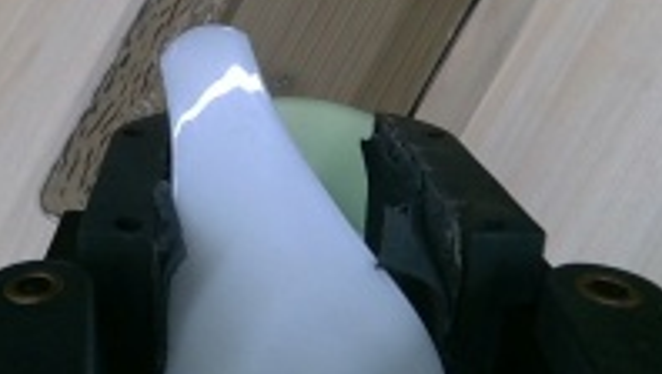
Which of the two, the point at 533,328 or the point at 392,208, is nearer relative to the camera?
the point at 533,328

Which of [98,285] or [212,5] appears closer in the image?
[98,285]

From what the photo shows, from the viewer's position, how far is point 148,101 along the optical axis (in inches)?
18.08

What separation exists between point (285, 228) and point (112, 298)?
0.023 metres

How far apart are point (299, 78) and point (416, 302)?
14.49 inches

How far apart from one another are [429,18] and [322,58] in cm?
6.9

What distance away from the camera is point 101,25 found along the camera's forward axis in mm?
453

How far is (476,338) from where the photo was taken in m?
0.085

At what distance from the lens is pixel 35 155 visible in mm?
453

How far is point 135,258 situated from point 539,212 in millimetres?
398

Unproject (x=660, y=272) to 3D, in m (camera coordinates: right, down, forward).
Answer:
(0.183, 0.047, 0.449)

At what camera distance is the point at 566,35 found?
17.70 inches

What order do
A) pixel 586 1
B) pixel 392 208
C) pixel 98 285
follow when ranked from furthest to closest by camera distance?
1. pixel 586 1
2. pixel 392 208
3. pixel 98 285

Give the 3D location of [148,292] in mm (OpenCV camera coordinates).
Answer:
(-20, 11, 78)

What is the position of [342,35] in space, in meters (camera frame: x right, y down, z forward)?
(0.006, -0.094, 0.451)

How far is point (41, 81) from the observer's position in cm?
45.3

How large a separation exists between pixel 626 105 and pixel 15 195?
379mm

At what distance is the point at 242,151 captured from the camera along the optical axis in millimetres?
105

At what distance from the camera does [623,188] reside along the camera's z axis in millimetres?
449

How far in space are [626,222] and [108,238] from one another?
41.9 cm

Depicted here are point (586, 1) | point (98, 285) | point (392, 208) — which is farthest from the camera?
point (586, 1)

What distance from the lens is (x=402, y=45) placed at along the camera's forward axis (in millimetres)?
450
